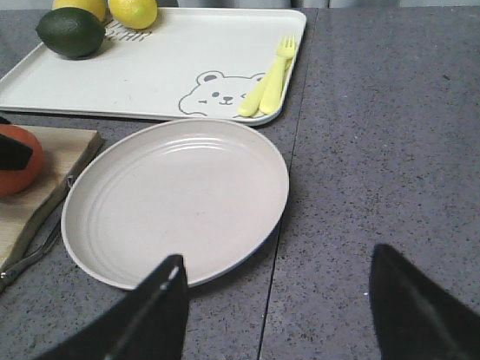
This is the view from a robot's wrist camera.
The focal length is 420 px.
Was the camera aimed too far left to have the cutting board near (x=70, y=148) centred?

no

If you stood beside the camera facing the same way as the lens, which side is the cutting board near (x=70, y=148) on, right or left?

left

